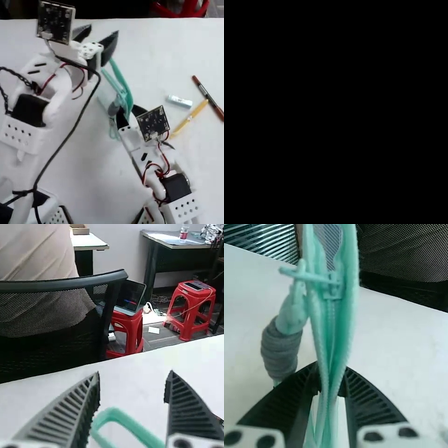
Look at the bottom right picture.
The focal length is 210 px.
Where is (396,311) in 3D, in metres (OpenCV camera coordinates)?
(0.122, -0.048, 0.420)

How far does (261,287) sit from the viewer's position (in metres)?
0.421

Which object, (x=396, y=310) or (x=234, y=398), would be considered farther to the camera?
(x=396, y=310)

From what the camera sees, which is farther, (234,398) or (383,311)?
(383,311)

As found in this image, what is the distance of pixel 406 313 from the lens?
0.422m

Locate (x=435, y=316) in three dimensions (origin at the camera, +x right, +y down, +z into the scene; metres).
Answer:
(0.202, -0.039, 0.426)

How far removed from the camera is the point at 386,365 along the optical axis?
1.059 ft

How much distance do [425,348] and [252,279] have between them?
0.362m

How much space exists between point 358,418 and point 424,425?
217mm

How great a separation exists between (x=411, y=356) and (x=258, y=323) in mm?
257

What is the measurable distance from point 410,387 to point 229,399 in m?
0.241

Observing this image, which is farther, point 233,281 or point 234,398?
point 233,281

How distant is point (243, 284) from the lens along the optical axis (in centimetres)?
42.3

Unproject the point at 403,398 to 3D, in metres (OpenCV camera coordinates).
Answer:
(0.093, 0.085, 0.287)

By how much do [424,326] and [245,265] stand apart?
1.320ft

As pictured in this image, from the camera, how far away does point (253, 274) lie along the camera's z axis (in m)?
0.451

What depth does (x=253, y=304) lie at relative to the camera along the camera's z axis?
38.3 centimetres

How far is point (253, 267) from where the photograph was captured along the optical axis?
1.545 ft

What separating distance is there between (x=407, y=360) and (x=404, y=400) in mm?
72

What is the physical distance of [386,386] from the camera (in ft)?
0.975

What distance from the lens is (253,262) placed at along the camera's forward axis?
486 mm
